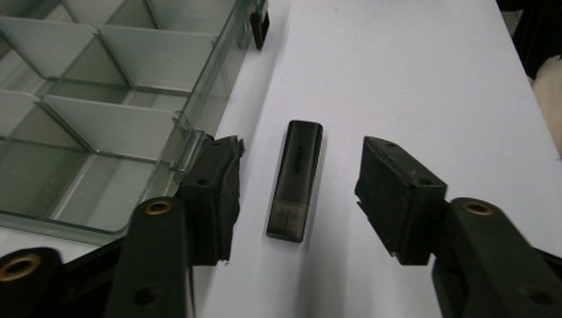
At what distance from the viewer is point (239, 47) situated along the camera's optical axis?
0.179 metres

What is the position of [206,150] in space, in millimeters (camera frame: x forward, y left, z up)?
(94, 25, 3)

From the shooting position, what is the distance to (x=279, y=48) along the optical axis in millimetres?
201

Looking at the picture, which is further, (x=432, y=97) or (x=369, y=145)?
(x=432, y=97)

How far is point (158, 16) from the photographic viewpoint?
0.618 ft

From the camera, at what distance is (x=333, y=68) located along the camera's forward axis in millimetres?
189

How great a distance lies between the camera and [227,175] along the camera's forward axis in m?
0.084

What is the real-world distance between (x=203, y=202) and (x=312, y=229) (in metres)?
0.070

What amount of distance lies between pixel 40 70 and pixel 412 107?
0.762ft

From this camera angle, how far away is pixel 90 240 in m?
0.096

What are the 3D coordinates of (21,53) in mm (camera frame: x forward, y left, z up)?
(170, 154, 63)

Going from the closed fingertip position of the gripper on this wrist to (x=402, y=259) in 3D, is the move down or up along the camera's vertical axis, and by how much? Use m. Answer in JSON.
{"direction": "down", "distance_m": 0.026}

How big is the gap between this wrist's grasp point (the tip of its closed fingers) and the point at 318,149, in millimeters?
38

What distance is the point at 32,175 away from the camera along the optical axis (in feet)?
0.404

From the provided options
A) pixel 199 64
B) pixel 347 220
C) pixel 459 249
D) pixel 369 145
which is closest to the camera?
pixel 459 249

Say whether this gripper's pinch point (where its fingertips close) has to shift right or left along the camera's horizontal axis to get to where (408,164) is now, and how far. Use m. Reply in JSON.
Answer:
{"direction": "right", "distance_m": 0.027}

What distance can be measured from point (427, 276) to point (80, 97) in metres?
0.180

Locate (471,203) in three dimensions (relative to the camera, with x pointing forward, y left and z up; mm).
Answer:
(71, -47, -11)

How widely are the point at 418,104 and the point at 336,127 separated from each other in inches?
2.12

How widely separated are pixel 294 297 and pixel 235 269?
2.7cm

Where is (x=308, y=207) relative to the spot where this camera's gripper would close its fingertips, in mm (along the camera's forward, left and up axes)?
(20, -2, -20)

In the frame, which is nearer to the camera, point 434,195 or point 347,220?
point 434,195

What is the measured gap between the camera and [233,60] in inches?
6.84

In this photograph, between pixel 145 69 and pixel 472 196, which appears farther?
pixel 145 69

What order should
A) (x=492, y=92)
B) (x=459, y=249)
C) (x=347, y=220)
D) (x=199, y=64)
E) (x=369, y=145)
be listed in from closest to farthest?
1. (x=459, y=249)
2. (x=369, y=145)
3. (x=347, y=220)
4. (x=199, y=64)
5. (x=492, y=92)

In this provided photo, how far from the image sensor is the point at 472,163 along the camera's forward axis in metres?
0.148
